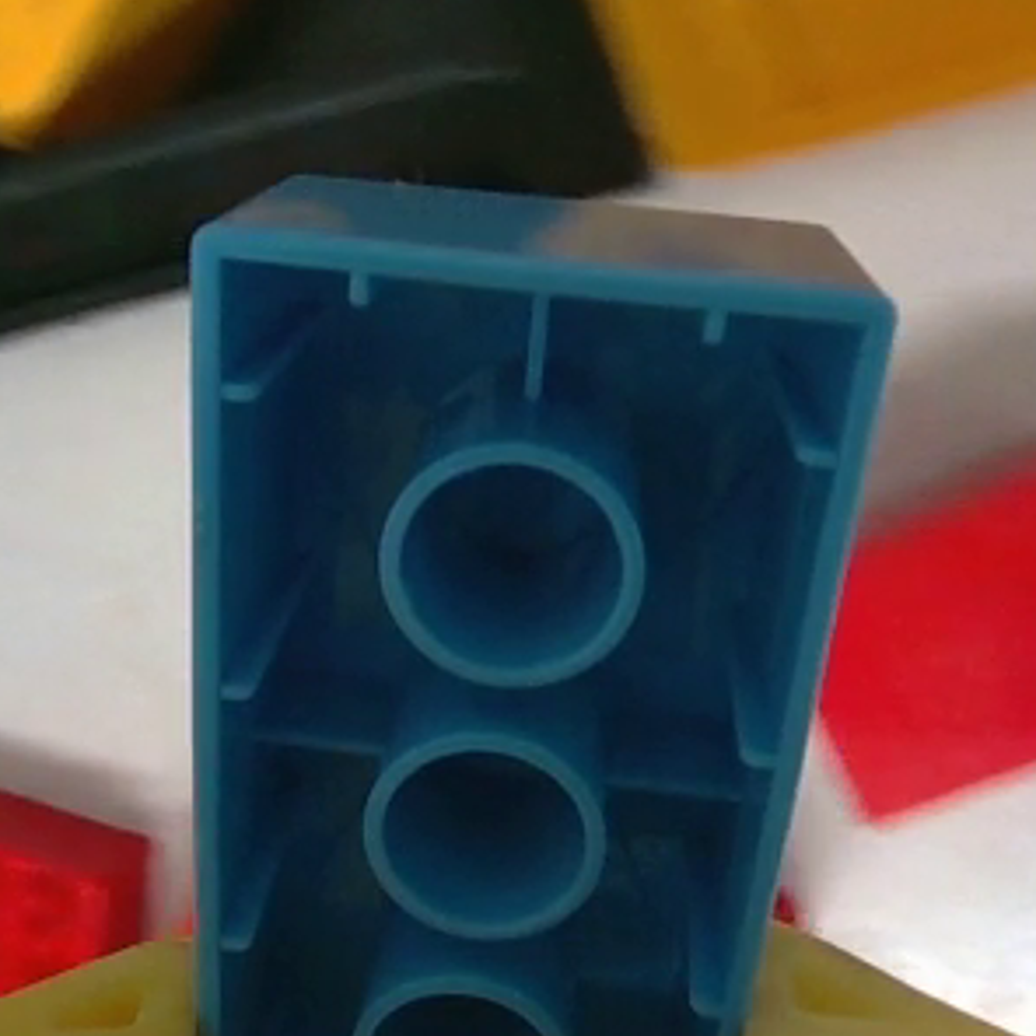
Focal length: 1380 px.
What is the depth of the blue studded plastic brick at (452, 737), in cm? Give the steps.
Physical size: about 3.2 cm
Opposite edges: (199, 707), (797, 778)
Size in the image = sqrt((797 - 199)^2 + (778 - 707)^2) = 602 px
Distance = focal length * physical size / size in the image = 1380 * 3.2 / 602 = 7.3 cm
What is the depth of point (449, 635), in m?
0.07
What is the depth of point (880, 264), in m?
0.18
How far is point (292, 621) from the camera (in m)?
0.09
